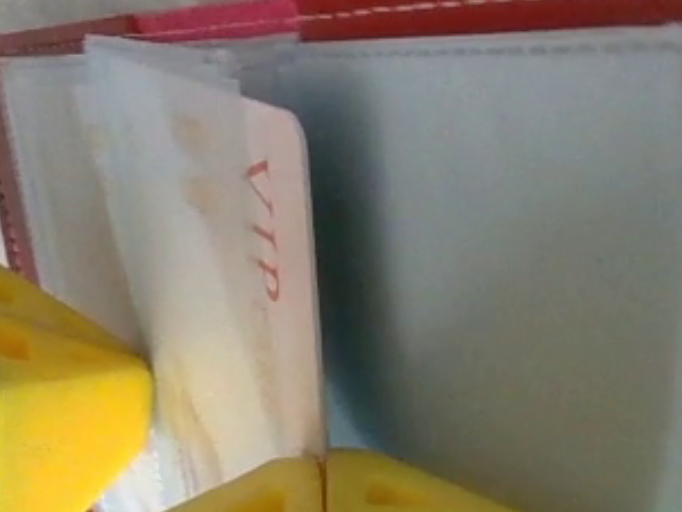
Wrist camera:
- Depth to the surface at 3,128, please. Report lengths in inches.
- 6.9 in
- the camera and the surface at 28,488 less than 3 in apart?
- no
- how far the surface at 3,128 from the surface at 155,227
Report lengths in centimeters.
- 6.9 cm
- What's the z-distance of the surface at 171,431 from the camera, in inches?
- 5.5 in
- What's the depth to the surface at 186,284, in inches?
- 4.6 in
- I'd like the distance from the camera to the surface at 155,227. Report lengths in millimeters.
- 124 mm
